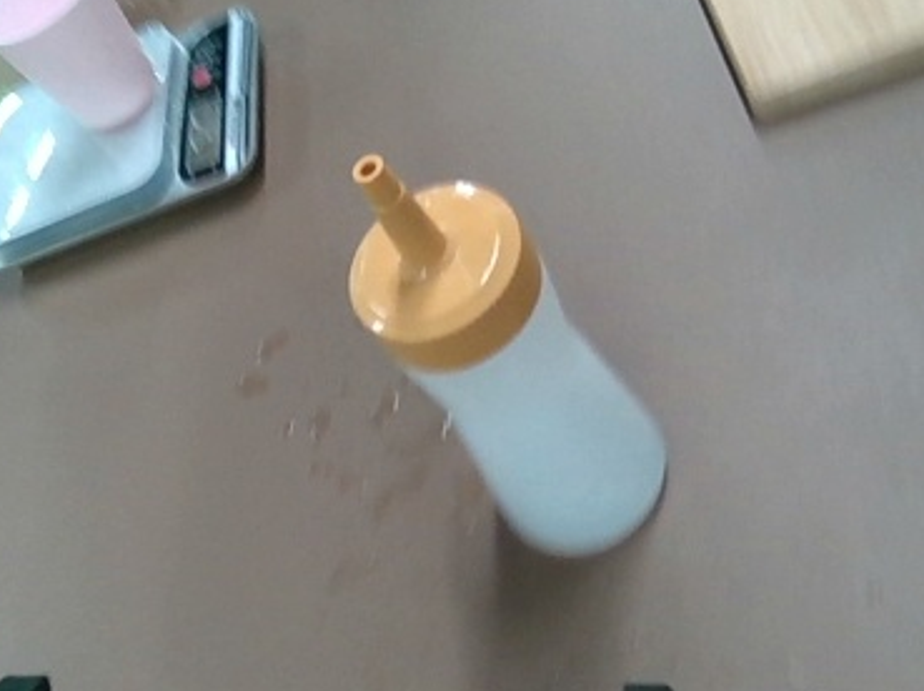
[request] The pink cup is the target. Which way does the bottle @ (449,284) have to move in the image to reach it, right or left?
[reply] left
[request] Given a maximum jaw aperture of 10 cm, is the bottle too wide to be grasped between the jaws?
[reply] no
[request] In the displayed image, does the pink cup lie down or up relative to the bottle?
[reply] up
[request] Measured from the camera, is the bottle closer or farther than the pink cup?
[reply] closer
